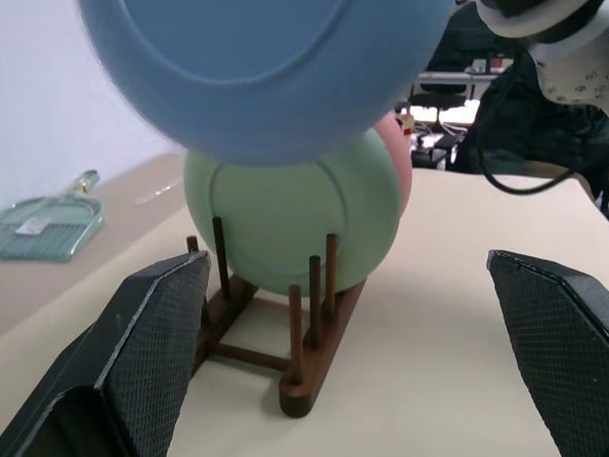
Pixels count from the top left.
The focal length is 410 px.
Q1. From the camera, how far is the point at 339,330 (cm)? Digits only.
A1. 33.2

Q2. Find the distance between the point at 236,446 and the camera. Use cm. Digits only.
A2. 25.0

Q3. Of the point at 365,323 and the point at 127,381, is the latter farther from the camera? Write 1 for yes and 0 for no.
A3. 0

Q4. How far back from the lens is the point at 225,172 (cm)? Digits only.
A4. 32.0

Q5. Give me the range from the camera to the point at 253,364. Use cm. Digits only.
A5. 30.7

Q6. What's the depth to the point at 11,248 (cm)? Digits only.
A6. 48.1

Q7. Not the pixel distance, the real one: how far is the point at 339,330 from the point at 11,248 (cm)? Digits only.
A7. 41.0

